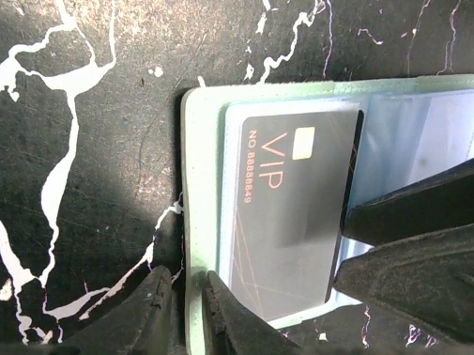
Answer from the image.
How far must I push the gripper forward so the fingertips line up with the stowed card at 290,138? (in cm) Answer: roughly 3.2 centimetres
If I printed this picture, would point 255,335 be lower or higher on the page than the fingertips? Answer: lower
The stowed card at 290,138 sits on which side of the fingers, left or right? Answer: right
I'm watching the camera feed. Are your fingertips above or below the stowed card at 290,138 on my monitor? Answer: below
